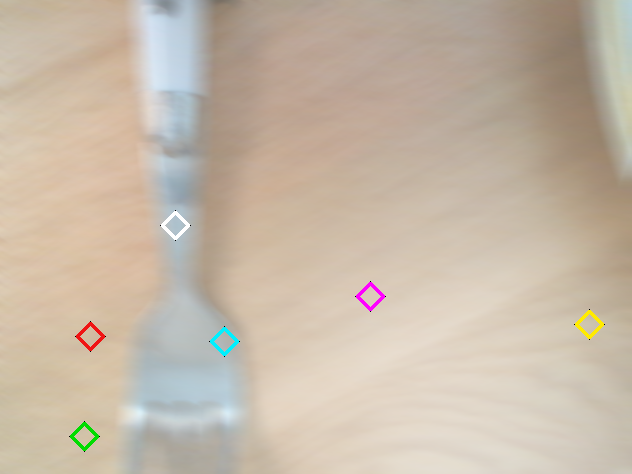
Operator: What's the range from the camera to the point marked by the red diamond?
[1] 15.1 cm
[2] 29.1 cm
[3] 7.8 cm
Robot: [1]
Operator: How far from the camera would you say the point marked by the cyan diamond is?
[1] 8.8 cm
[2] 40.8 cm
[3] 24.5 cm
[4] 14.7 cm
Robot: [4]
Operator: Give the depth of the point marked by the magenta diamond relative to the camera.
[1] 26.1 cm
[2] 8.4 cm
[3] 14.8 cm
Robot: [3]
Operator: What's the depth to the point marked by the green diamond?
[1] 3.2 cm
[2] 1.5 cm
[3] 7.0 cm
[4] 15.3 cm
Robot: [4]
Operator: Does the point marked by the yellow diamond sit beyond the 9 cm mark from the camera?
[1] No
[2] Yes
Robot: [2]
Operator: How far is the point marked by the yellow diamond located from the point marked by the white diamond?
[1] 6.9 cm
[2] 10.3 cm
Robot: [2]
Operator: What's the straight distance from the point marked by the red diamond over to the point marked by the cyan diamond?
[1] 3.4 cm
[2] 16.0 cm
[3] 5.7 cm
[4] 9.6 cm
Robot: [1]
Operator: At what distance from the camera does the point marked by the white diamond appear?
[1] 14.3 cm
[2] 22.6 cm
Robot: [1]
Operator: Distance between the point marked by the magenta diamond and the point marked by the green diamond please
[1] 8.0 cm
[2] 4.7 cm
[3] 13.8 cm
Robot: [1]
